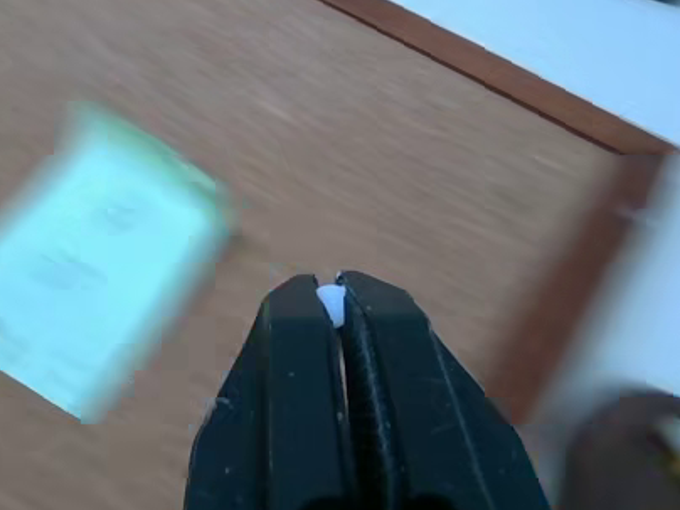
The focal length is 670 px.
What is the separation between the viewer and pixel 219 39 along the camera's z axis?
0.739ft

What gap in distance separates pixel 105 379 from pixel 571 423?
0.356ft

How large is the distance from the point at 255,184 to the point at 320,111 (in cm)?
4.0

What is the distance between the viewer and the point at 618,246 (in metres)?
0.196

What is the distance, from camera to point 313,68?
0.225 meters

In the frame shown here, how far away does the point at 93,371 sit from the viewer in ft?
0.470

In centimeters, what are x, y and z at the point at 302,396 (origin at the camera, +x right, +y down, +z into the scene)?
(-0.4, 1.5, 6.8)

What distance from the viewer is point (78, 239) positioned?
163 millimetres

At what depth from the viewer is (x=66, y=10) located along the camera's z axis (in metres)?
0.220

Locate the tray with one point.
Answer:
(674, 505)

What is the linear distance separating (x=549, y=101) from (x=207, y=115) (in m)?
0.120

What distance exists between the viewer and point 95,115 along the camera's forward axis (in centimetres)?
19.1

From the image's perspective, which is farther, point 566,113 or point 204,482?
point 566,113

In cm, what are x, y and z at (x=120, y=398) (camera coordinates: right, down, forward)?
(-4.8, 3.2, 14.1)

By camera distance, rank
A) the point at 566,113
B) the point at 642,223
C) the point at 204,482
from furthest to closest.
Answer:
the point at 566,113 → the point at 642,223 → the point at 204,482

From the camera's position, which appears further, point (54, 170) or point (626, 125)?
point (626, 125)

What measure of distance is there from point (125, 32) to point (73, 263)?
0.099 meters

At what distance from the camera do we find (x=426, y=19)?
25.4 cm
